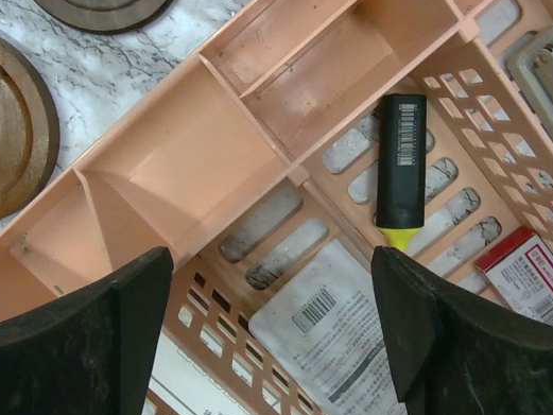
What depth does the camera see the point at 239,239 at?
approx. 24.9cm
Is it the case that the point at 28,255 is closer to the camera than the point at 125,260? Reply YES or NO.
NO
Find the distance between the point at 268,5 and the camera.
approx. 21.0cm
What's the z-distance of the point at 27,90 from the camera?
approx. 21.9cm
Which is nearer in depth, the point at 102,205 or the point at 386,289?
the point at 386,289
